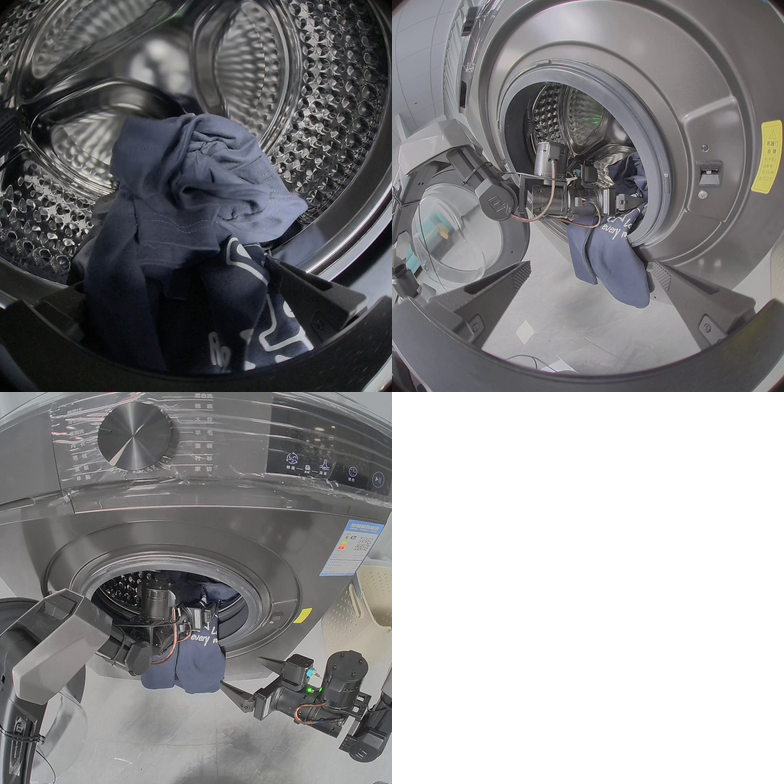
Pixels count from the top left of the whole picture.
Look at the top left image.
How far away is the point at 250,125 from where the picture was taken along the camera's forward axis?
0.784ft

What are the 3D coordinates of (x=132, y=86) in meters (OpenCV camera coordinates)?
(-0.084, -0.144, 0.134)

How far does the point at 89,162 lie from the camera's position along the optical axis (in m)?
0.202

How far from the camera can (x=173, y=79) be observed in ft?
0.454

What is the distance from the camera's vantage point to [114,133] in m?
0.182

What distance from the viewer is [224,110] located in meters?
0.197

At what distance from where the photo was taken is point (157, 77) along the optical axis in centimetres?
13.2

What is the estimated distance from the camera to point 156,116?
0.567 feet

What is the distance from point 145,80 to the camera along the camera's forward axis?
0.431 ft

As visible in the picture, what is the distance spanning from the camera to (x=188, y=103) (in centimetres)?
16.9
